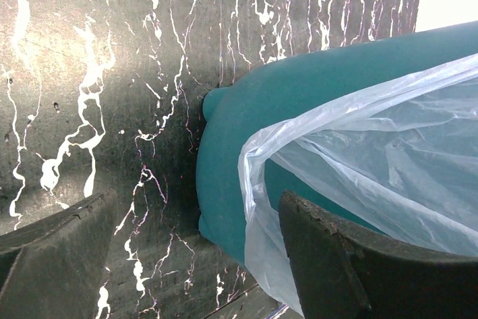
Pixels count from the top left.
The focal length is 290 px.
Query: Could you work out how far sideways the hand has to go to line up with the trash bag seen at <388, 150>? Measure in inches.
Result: Just about 3.6 inches right.
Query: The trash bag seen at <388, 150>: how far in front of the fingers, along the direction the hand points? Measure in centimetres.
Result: About 1.0 centimetres, forward only.
